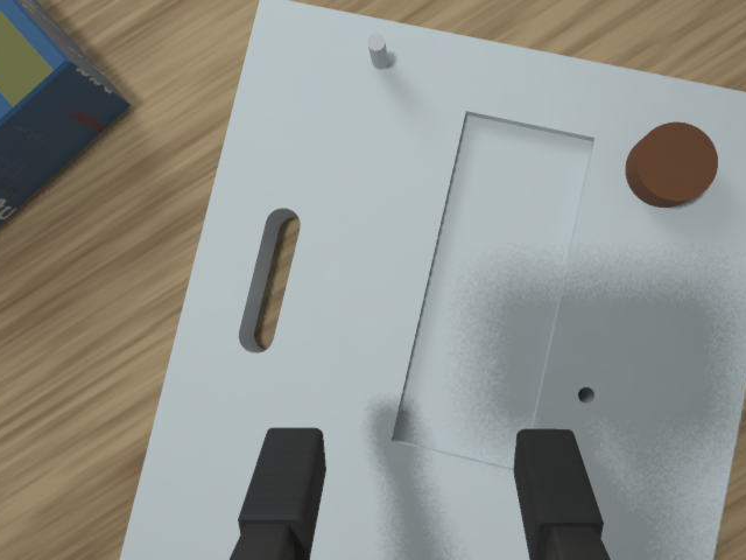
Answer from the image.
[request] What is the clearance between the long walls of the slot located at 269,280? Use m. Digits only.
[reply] 0.009
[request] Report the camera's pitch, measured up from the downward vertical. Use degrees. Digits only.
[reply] 7
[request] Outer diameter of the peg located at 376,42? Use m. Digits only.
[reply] 0.004
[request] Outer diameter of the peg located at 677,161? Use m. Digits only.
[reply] 0.019
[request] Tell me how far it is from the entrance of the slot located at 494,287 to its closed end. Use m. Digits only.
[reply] 0.003
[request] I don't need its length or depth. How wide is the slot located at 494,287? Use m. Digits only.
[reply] 0.034
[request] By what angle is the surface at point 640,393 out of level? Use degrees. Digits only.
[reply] 0
